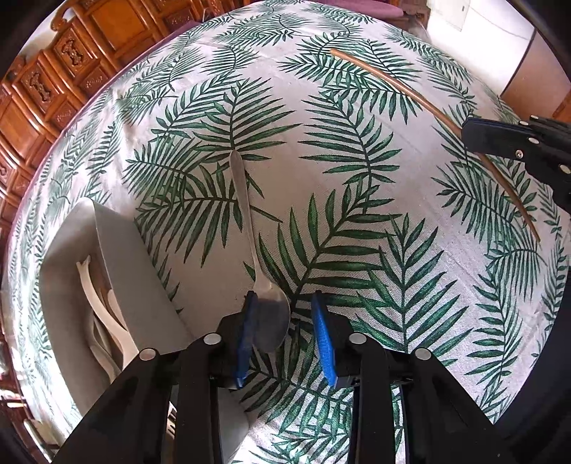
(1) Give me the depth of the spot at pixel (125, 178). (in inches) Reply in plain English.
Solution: The distance between the lens and the spot at pixel (125, 178) is 6.9 inches.
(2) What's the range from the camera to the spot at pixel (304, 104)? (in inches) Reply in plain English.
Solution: From the lens, the spot at pixel (304, 104) is about 6.6 inches away.
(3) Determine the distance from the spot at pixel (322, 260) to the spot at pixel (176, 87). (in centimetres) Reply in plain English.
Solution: The distance from the spot at pixel (322, 260) to the spot at pixel (176, 87) is 27.8 centimetres.
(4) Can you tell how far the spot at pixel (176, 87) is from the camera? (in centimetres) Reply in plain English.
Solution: Along the camera's viewing axis, the spot at pixel (176, 87) is 20.6 centimetres out.
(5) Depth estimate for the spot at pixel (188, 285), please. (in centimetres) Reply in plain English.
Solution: In camera coordinates, the spot at pixel (188, 285) has a depth of 14.0 centimetres.
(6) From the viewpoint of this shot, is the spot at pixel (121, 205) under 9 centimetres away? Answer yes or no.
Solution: No.
